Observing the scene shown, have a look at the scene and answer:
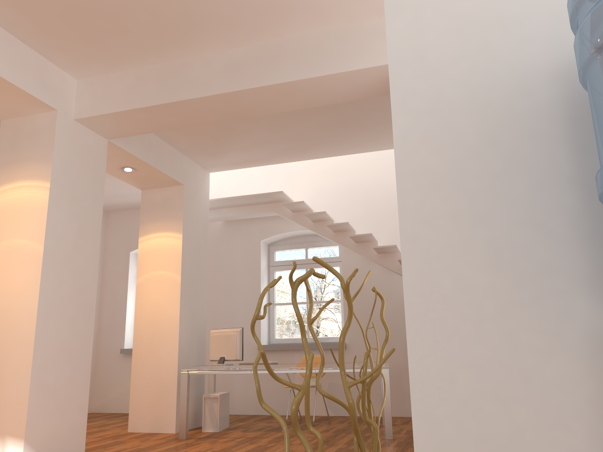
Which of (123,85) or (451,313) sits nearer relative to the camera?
(451,313)

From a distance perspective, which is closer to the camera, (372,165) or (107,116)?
(107,116)

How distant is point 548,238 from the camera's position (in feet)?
3.61

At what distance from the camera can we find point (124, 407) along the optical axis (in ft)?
27.4

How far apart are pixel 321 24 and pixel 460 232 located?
11.2 ft

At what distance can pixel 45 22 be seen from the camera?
4061 mm

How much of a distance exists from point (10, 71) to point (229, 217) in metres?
4.09

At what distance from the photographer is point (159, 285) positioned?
21.2 ft

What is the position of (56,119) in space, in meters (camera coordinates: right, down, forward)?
(-2.16, -0.94, 4.61)

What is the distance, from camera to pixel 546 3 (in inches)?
47.8

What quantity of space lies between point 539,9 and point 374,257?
5896 mm

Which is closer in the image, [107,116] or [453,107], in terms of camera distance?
[453,107]

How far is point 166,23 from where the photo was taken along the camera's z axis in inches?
161

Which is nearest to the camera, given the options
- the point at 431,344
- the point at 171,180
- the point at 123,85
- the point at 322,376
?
the point at 431,344

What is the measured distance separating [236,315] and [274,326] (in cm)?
62

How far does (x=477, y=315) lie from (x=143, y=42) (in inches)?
159

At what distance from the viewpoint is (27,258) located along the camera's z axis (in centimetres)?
435

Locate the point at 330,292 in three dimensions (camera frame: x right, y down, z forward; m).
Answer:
(0.55, 1.27, 9.93)

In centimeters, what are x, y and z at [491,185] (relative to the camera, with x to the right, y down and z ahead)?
(42, -9, 116)

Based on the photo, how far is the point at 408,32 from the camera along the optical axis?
1.30 meters

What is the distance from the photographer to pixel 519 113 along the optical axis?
1.18m

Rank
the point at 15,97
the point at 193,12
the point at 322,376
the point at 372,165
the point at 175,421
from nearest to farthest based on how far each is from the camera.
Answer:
the point at 193,12, the point at 15,97, the point at 175,421, the point at 322,376, the point at 372,165

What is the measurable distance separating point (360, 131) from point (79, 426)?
13.8 feet
